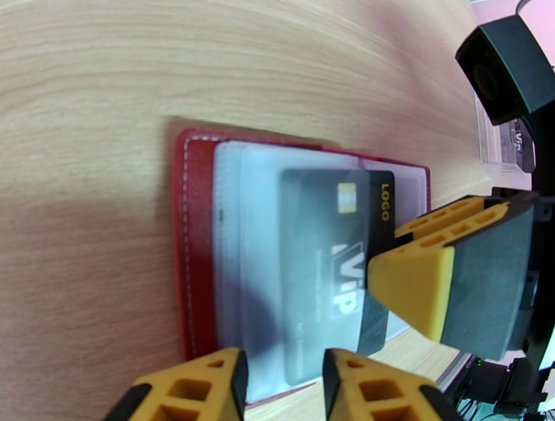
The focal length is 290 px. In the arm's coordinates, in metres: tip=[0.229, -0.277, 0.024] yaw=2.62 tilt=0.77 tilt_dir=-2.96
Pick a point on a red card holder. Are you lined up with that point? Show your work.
Red card holder: at (195, 143)
Spot straight below the gripper: (273, 350)
Gap right in the image ≈ -0.026 m
Gap up in the image ≈ 0.070 m
Image right, in the arm's axes = (cos(yaw), sin(yaw)) = (cos(2.62), sin(2.62)) = (-0.867, 0.498)
Image up, in the arm's axes = (-sin(yaw), cos(yaw)) = (-0.498, -0.867)
Move = gap right · image right + gap up · image up = -0.026 · (-0.867, 0.498) + 0.070 · (-0.498, -0.867) = (-0.012, -0.074) m
New position = tip + move = (0.229, -0.277) + (-0.012, -0.074) = (0.217, -0.351) m
Length of the move = √((-0.012)² + (-0.074)²) = 0.075 m
Lined up (within 0.02 m)? 0.075 ≥ 0.02, so no
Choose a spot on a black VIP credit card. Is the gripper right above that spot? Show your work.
Black VIP credit card: at (336, 212)
Spot straight below the gripper: (273, 350)
Gap right in the image ≈ 0.024 m
Gap up in the image ≈ 0.049 m
Image right, in the arm's axes = (cos(yaw), sin(yaw)) = (cos(2.62), sin(2.62)) = (-0.867, 0.498)
Image up, in the arm's axes = (-sin(yaw), cos(yaw)) = (-0.498, -0.867)
Move = gap right · image right + gap up · image up = 0.024 · (-0.867, 0.498) + 0.049 · (-0.498, -0.867) = (-0.045, -0.031) m
New position = tip + move = (0.229, -0.277) + (-0.045, -0.031) = (0.184, -0.308) m
Length of the move = √((-0.045)² + (-0.031)²) = 0.055 m
Lined up (within 0.02 m)? 0.055 ≥ 0.02, so no
